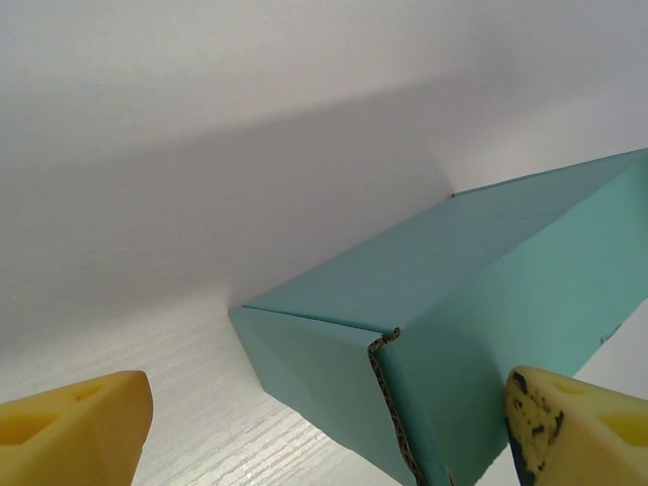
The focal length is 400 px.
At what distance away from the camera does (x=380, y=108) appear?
215 mm

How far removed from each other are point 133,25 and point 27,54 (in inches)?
1.56

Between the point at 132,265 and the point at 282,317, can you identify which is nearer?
the point at 282,317

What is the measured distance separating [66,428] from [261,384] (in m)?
0.105

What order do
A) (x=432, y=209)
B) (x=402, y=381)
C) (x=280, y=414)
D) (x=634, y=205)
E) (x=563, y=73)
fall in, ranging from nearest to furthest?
(x=402, y=381) → (x=634, y=205) → (x=280, y=414) → (x=432, y=209) → (x=563, y=73)

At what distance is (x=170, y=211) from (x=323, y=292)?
0.241 ft

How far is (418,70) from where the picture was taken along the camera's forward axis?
9.10 inches

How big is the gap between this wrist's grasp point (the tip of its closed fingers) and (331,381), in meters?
0.009

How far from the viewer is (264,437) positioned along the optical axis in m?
0.169

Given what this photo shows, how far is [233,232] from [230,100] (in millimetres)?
59

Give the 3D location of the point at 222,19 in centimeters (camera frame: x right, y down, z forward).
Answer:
(-4.4, -10.0, 17.7)

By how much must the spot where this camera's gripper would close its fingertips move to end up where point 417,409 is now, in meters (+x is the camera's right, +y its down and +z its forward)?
(0.018, -0.001, -0.013)

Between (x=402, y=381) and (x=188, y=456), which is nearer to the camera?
(x=402, y=381)

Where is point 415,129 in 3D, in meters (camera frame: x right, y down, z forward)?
(0.054, -0.065, 0.226)

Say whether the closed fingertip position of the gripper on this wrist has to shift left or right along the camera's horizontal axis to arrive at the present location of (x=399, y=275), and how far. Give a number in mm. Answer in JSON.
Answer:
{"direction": "right", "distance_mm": 21}

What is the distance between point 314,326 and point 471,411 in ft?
0.135

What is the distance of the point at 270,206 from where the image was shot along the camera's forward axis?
18.0 cm

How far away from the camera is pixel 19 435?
0.234 feet

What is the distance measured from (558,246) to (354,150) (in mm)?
117

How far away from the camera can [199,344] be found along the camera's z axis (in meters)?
0.160

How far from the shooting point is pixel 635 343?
0.318 m

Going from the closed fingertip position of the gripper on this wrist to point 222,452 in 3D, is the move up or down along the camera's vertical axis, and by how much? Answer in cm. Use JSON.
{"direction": "down", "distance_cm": 5.1}

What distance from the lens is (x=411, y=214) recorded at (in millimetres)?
219

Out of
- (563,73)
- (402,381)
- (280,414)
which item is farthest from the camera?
(563,73)

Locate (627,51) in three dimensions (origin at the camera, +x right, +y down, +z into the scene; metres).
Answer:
(0.277, -0.173, 0.356)

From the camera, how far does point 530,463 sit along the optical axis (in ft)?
0.279

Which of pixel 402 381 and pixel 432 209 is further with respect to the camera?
pixel 432 209
